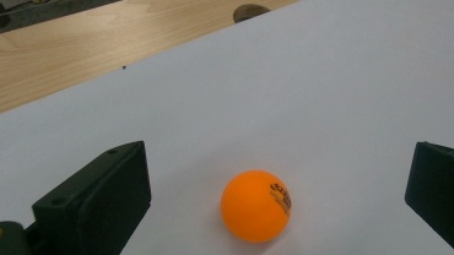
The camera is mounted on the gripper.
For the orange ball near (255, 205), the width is 3.7 centimetres.
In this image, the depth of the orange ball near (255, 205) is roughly 13.6 centimetres.
